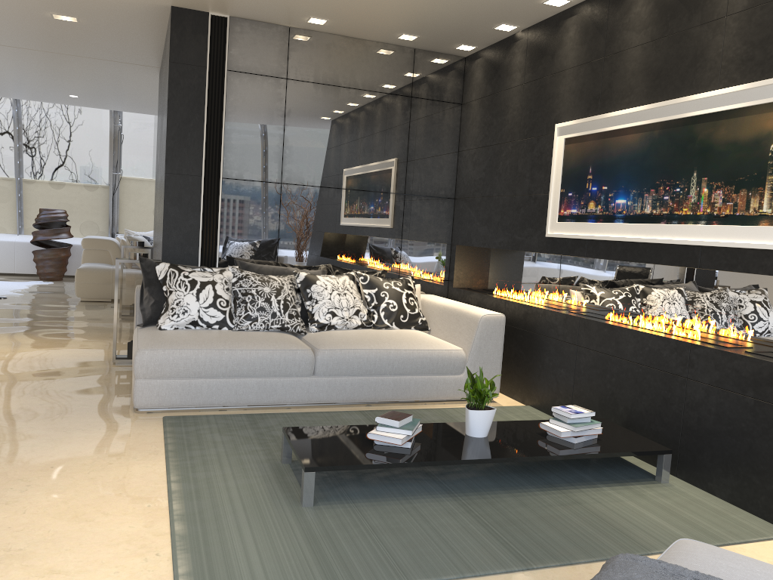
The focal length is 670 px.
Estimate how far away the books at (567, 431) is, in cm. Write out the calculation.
Endpoints: (540, 426), (602, 429)
Actual size ≈ 34.3 cm
Size in pixels = √((602 - 540)² + (429 - 426)²) = 62 px
Depth = focal length · actual size / size in pixels = 670 · 34.3 / 62 = 370.7 cm
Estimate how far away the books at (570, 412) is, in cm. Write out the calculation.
Endpoints: (552, 411), (594, 411)
Actual size ≈ 23.2 cm
Size in pixels = 594 - 552 = 42 px
Depth = focal length · actual size / size in pixels = 670 · 23.2 / 42 = 370.1 cm
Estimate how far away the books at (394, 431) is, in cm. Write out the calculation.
Endpoints: (368, 431), (420, 431)
Actual size ≈ 26.3 cm
Size in pixels = 420 - 368 = 52 px
Depth = focal length · actual size / size in pixels = 670 · 26.3 / 52 = 338.9 cm
